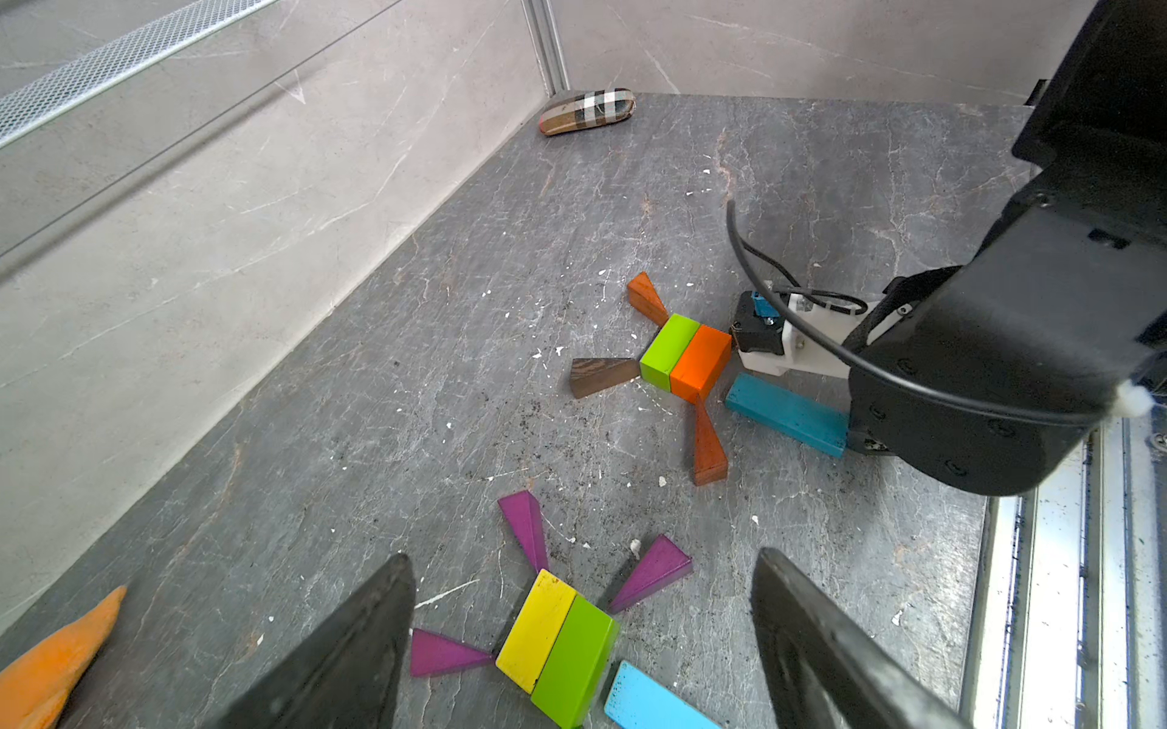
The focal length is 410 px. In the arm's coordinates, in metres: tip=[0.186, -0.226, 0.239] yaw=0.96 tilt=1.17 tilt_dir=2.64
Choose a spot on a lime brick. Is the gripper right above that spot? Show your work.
Lime brick: pixel (669, 348)
Where the gripper would land: (672, 659)
Offset right in the picture: about 0.030 m
Offset up in the picture: about 0.210 m
Picture right, in the arm's axes = (cos(yaw), sin(yaw)) = (cos(0.96), sin(0.96)) = (0.574, 0.819)
Picture up, in the arm's axes = (-sin(yaw), cos(yaw)) = (-0.819, 0.574)
Move = offset right * picture right + offset up * picture up = 0.030 * (0.574, 0.819) + 0.210 * (-0.819, 0.574) = (-0.155, 0.145) m
Target = tip + move = (0.186, -0.226) + (-0.155, 0.145) = (0.031, -0.081) m
Distance to move = sqrt((-0.155)^2 + 0.145^2) = 0.212 m
Lined up (within 0.02 m)? 0.212 >= 0.02, so no
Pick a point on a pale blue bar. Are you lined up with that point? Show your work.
Pale blue bar: pixel (651, 704)
Where the gripper would land: (672, 659)
Offset right in the picture: about -0.014 m
Offset up in the picture: about -0.021 m
Picture right, in the arm's axes = (cos(yaw), sin(yaw)) = (cos(0.96), sin(0.96)) = (0.574, 0.819)
Picture up, in the arm's axes = (-sin(yaw), cos(yaw)) = (-0.819, 0.574)
Move = offset right * picture right + offset up * picture up = -0.014 * (0.574, 0.819) + (-0.021) * (-0.819, 0.574) = (0.009, -0.024) m
Target = tip + move = (0.186, -0.226) + (0.009, -0.024) = (0.195, -0.250) m
Distance to move = sqrt(0.009^2 + (-0.024)^2) = 0.026 m
Lined up (within 0.02 m)? 0.026 >= 0.02, so no
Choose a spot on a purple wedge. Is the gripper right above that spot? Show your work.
Purple wedge: pixel (651, 571)
Where the gripper would land: (672, 659)
Offset right in the picture: about -0.005 m
Offset up in the picture: about 0.043 m
Picture right, in the arm's axes = (cos(yaw), sin(yaw)) = (cos(0.96), sin(0.96)) = (0.574, 0.819)
Picture up, in the arm's axes = (-sin(yaw), cos(yaw)) = (-0.819, 0.574)
Move = offset right * picture right + offset up * picture up = -0.005 * (0.574, 0.819) + 0.043 * (-0.819, 0.574) = (-0.038, 0.021) m
Target = tip + move = (0.186, -0.226) + (-0.038, 0.021) = (0.148, -0.205) m
Distance to move = sqrt((-0.038)^2 + 0.021^2) = 0.043 m
Lined up (within 0.02 m)? 0.043 >= 0.02, so no
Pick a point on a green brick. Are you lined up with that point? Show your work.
Green brick: pixel (574, 662)
Where the gripper would land: (672, 659)
Offset right in the picture: about -0.058 m
Offset up in the picture: about -0.003 m
Picture right, in the arm's axes = (cos(yaw), sin(yaw)) = (cos(0.96), sin(0.96)) = (0.574, 0.819)
Picture up, in the arm's axes = (-sin(yaw), cos(yaw)) = (-0.819, 0.574)
Move = offset right * picture right + offset up * picture up = -0.058 * (0.574, 0.819) + (-0.003) * (-0.819, 0.574) = (-0.031, -0.049) m
Target = tip + move = (0.186, -0.226) + (-0.031, -0.049) = (0.155, -0.275) m
Distance to move = sqrt((-0.031)^2 + (-0.049)^2) = 0.058 m
Lined up (within 0.02 m)? 0.058 >= 0.02, so no
